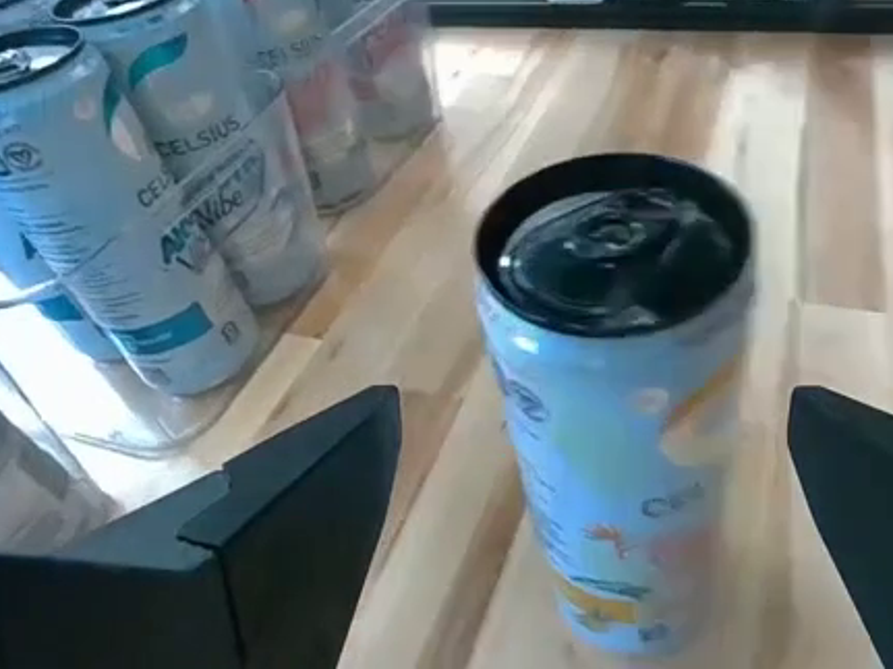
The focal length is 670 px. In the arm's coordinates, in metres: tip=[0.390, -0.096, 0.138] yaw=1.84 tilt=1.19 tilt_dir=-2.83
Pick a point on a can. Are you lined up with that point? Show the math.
Can: pixel (624, 400)
Going straight down, the gripper lands: below the picture
Error right in the picture ≈ 0.004 m
Error up in the picture ≈ 0.006 m
Picture right, in the arm's axes = (cos(yaw), sin(yaw)) = (cos(1.84), sin(1.84)) = (-0.266, 0.964)
Picture up, in the arm's axes = (-sin(yaw), cos(yaw)) = (-0.964, -0.266)
Move = error right * picture right + error up * picture up = 0.004 * (-0.266, 0.964) + 0.006 * (-0.964, -0.266) = (-0.007, 0.002) m
New position = tip + move = (0.390, -0.096) + (-0.007, 0.002) = (0.383, -0.094) m
Distance to move = sqrt((-0.007)^2 + 0.002^2) = 0.007 m
Lined up (within 0.02 m)? 0.007 < 0.02, so yes
